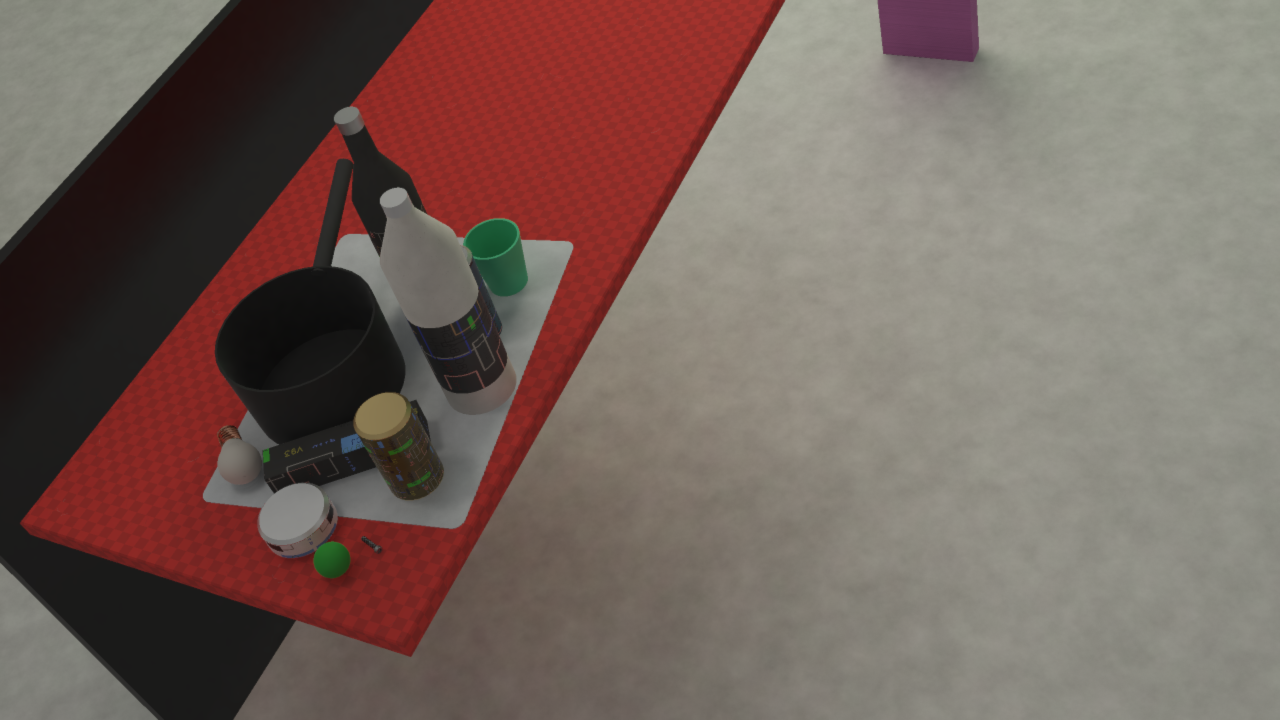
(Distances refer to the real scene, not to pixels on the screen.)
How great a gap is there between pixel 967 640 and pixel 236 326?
1.167 m

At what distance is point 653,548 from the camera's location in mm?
2371

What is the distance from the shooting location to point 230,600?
2.268 meters

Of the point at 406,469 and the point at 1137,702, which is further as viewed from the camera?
the point at 1137,702

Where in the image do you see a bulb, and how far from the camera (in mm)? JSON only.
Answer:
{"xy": [237, 457], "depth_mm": 1649}

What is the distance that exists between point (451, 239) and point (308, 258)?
0.480 metres

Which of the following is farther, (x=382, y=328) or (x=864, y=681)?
(x=864, y=681)

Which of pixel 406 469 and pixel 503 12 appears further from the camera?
pixel 503 12

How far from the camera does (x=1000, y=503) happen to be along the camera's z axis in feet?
7.489

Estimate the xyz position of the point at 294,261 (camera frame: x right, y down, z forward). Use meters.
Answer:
(-0.473, -0.135, 1.936)

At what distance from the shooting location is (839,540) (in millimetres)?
2303

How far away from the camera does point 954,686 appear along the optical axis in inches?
82.43

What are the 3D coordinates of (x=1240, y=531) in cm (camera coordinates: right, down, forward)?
(91.6, 26.2, 215.8)

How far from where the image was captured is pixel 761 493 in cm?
239.7

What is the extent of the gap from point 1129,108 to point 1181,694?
1.282 meters

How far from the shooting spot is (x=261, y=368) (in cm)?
177.7

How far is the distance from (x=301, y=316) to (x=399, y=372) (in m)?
0.165

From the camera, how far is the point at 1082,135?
2.795 metres
